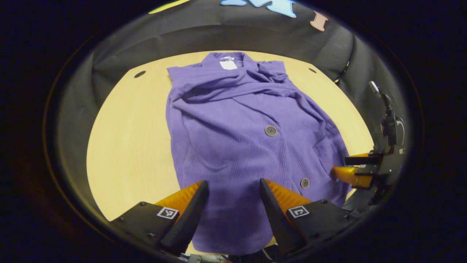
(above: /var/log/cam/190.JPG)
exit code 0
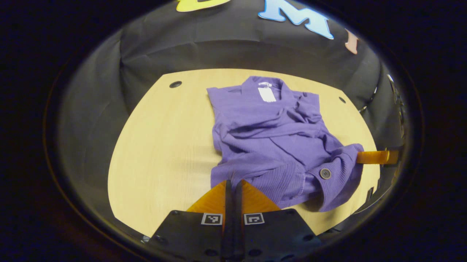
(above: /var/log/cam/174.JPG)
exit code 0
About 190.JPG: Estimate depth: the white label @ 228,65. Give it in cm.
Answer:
The depth is 33.6 centimetres.
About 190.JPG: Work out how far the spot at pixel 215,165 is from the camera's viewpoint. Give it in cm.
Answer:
Depth: 16.2 centimetres.
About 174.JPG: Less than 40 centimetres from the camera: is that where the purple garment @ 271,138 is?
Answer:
yep
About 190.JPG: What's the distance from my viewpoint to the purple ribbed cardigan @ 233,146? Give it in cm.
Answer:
Estimated at 17.7 centimetres.
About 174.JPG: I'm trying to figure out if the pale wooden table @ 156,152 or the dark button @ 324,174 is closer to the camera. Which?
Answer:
I'd say the dark button.
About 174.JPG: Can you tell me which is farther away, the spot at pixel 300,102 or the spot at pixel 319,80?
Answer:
The spot at pixel 319,80 is further away.
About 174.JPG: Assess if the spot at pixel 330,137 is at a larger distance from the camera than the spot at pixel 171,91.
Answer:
nope
